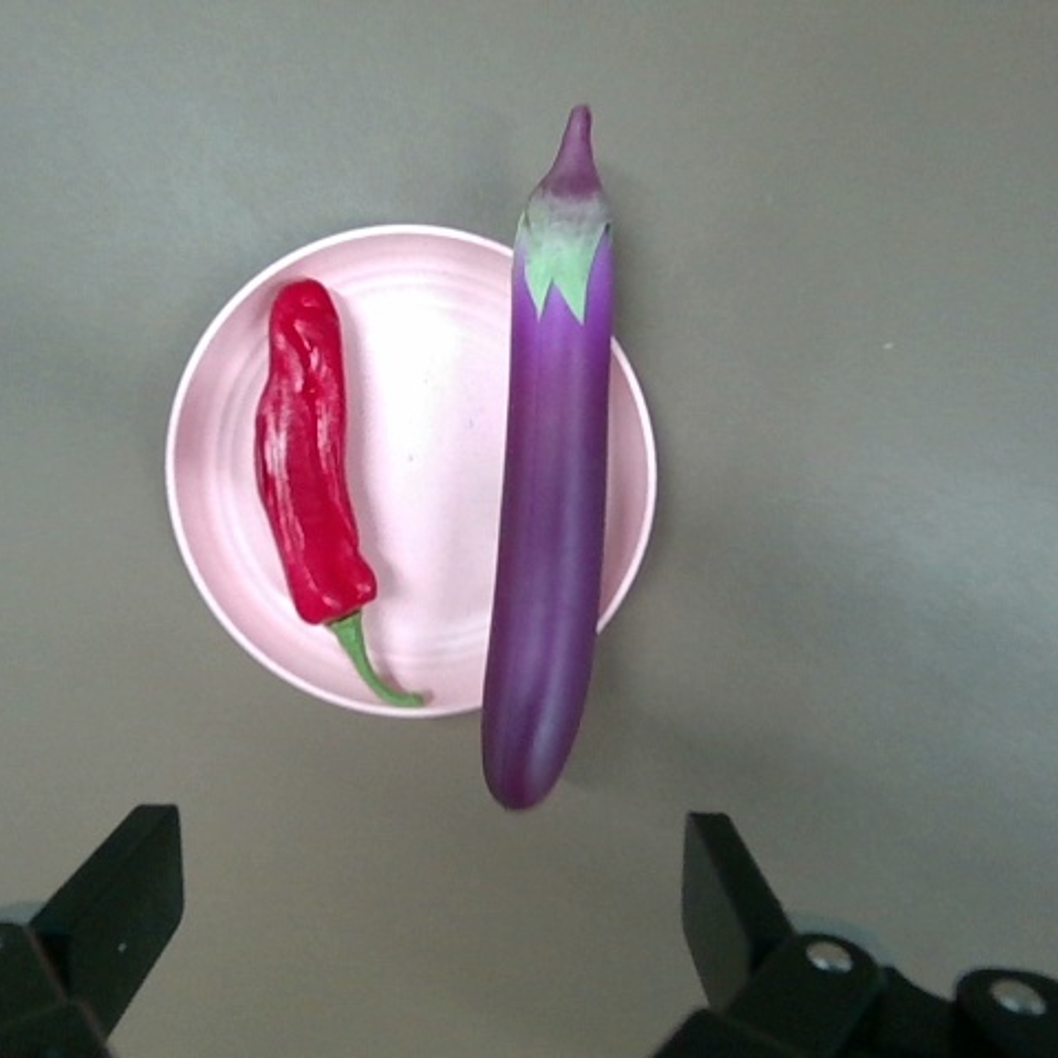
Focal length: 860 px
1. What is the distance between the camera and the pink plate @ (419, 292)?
34.5cm.
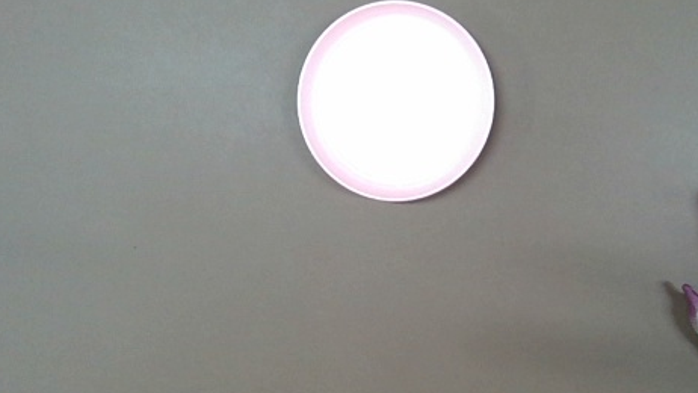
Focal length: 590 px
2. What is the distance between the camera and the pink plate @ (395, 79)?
60.1cm.
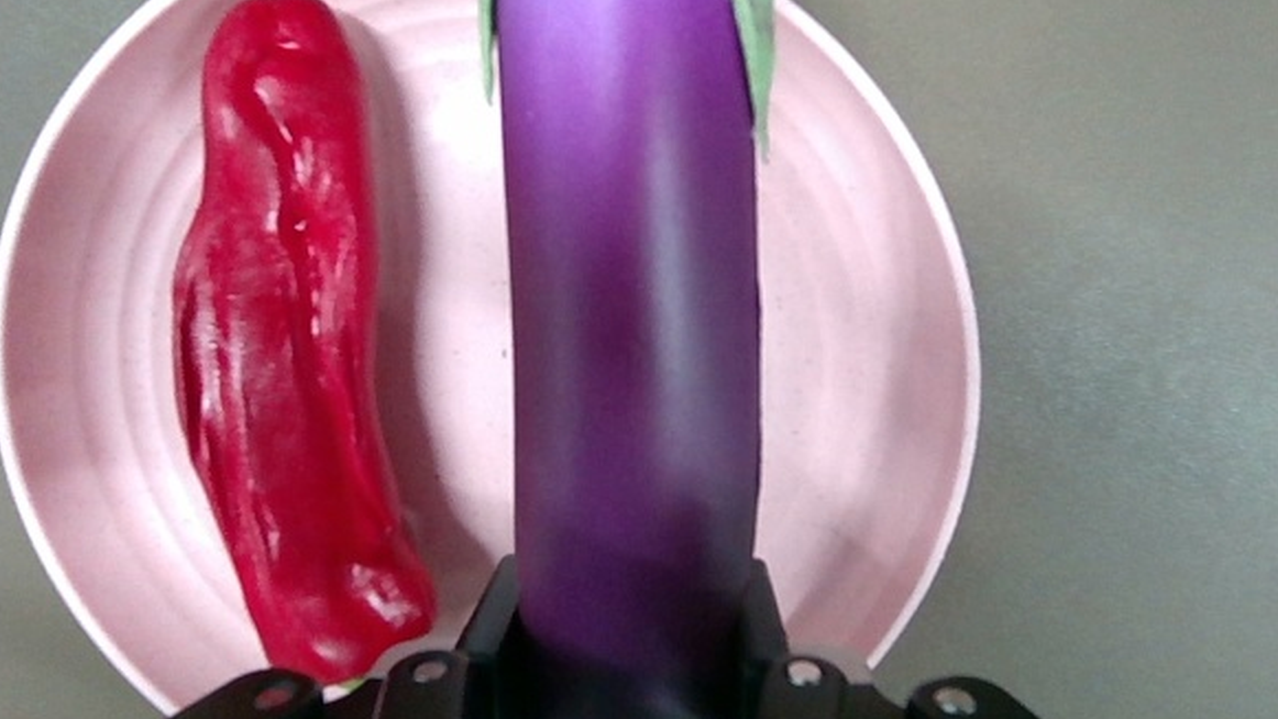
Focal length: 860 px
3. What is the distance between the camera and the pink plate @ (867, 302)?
18.6cm.
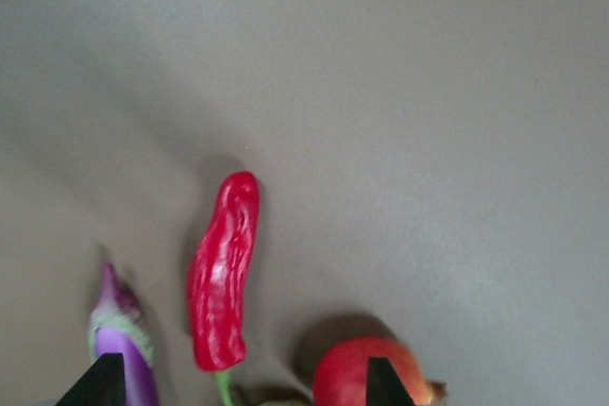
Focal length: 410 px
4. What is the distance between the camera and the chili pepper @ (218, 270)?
25.6cm.
